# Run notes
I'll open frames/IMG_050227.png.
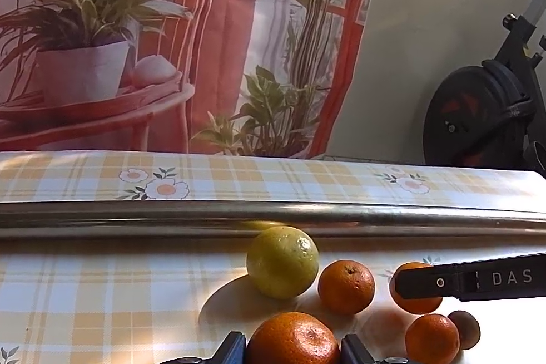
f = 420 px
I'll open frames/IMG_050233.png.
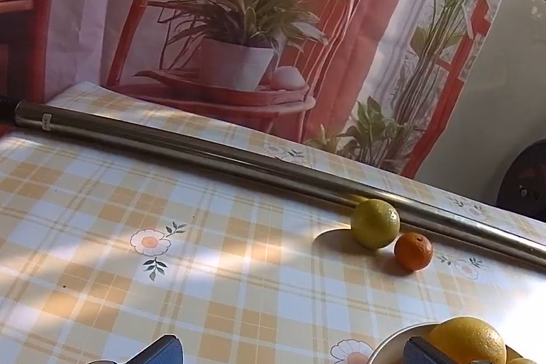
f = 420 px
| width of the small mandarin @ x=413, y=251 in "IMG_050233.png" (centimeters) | 4 |
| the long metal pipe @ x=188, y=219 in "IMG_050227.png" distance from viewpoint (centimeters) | 29 |
